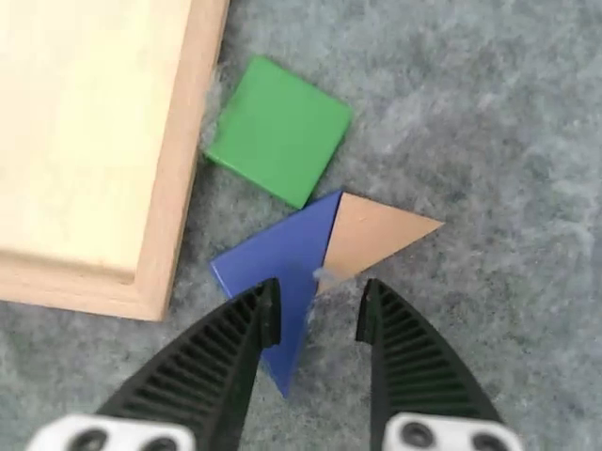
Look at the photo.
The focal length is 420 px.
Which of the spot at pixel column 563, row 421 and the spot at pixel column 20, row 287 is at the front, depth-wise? The spot at pixel column 20, row 287.
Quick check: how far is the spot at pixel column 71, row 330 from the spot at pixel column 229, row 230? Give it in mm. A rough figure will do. ~56 millimetres.
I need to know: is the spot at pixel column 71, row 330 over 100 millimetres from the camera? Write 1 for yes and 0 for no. 1
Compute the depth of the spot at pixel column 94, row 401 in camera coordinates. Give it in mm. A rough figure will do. ~133 millimetres.
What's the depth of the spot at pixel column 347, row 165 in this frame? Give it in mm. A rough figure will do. ~142 millimetres.
